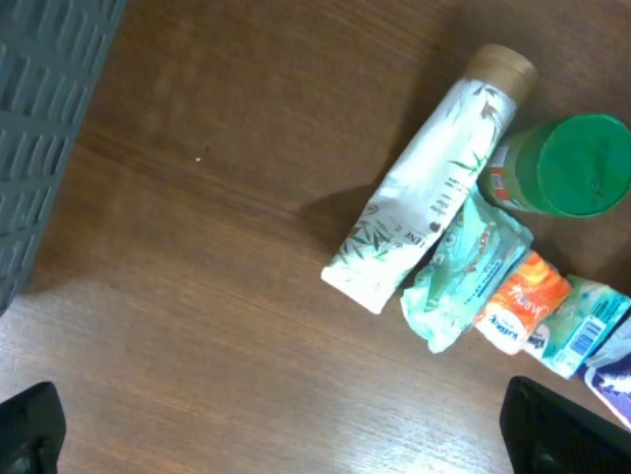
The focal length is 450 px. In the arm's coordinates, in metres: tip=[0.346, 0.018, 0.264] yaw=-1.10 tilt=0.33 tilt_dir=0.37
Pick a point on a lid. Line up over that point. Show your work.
Lid: pixel (587, 166)
Going straight down, the gripper lands at: (272, 247)
Gap right in the picture ≈ 0.199 m
Gap up in the picture ≈ 0.063 m
Picture right, in the arm's axes = (cos(yaw), sin(yaw)) = (cos(-1.10), sin(-1.10)) = (0.454, -0.891)
Picture up, in the arm's axes = (-sin(yaw), cos(yaw)) = (0.891, 0.454)
Move = gap right × picture right + gap up × picture up = 0.199 × (0.454, -0.891) + 0.063 × (0.891, 0.454) = (0.146, -0.149) m
Target = tip + move = (0.346, 0.018) + (0.146, -0.149) = (0.492, -0.131) m
Length of the move = √(0.146² + (-0.149)²) = 0.209 m
Lined up already (within 0.02 m)? 0.209 ≥ 0.02, so no
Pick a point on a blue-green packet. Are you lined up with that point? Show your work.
Blue-green packet: pixel (486, 240)
Going straight down, the gripper lands at: (272, 247)
Gap right in the picture ≈ 0.159 m
Gap up in the picture ≈ 0.011 m
Picture right, in the arm's axes = (cos(yaw), sin(yaw)) = (cos(-1.10), sin(-1.10)) = (0.454, -0.891)
Picture up, in the arm's axes = (-sin(yaw), cos(yaw)) = (0.891, 0.454)
Move = gap right × picture right + gap up × picture up = 0.159 × (0.454, -0.891) + 0.011 × (0.891, 0.454) = (0.082, -0.137) m
Target = tip + move = (0.346, 0.018) + (0.082, -0.137) = (0.428, -0.119) m
Length of the move = √(0.082² + (-0.137)²) = 0.160 m
Lined up (within 0.02 m)? 0.160 ≥ 0.02, so no
